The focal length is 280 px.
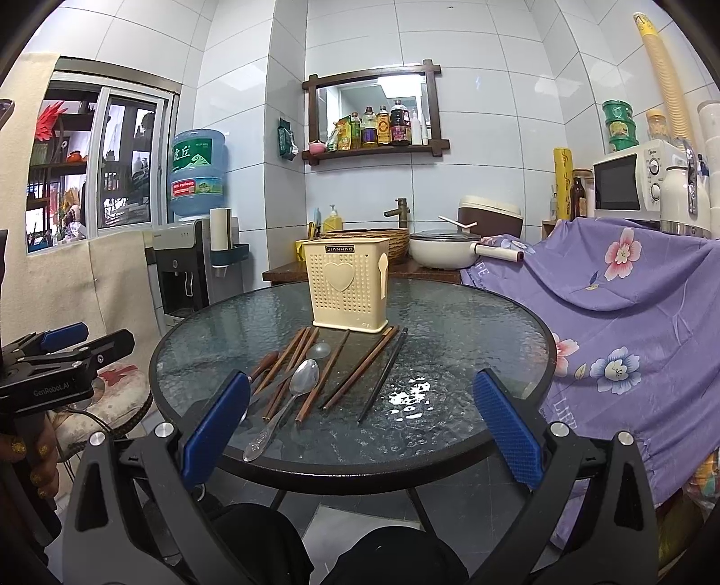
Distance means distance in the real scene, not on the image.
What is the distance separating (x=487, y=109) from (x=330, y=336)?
140.7 cm

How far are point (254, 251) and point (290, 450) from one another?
43.66 inches

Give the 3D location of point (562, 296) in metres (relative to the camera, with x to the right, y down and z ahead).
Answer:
(0.591, 0.016, 0.650)

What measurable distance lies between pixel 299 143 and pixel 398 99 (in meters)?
0.594

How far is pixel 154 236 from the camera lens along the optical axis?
38.35 inches

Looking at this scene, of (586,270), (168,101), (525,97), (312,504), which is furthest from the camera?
(525,97)

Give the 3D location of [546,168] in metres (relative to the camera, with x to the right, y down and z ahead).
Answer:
(0.977, -0.640, 1.103)

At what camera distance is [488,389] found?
97mm

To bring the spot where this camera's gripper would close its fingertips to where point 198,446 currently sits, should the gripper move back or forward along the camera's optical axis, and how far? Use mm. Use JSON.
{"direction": "back", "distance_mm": 64}

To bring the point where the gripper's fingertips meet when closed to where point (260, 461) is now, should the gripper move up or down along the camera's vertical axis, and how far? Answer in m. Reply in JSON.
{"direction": "down", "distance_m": 0.110}

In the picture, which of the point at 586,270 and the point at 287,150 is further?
the point at 287,150

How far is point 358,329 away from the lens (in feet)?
1.577

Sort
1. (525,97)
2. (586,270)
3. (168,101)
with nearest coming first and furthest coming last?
(586,270)
(168,101)
(525,97)

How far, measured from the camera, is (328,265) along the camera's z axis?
1.531 ft

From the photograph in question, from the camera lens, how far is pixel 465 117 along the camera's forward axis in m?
1.156

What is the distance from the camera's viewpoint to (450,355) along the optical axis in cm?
38.2

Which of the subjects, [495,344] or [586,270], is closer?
[495,344]

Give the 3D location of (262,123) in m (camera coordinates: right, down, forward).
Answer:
(-0.441, -0.757, 1.029)

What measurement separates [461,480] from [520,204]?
4.235ft

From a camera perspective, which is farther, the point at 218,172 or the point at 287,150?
the point at 287,150

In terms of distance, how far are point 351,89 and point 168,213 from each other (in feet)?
3.904

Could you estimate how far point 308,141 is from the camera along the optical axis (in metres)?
1.387

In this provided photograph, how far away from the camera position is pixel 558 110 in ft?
3.204

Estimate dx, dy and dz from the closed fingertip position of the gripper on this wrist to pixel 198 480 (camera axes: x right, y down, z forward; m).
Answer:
(-0.051, 0.023, -0.069)

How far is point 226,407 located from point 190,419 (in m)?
0.016

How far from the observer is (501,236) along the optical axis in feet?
3.346

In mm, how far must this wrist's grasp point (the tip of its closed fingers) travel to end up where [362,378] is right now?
221
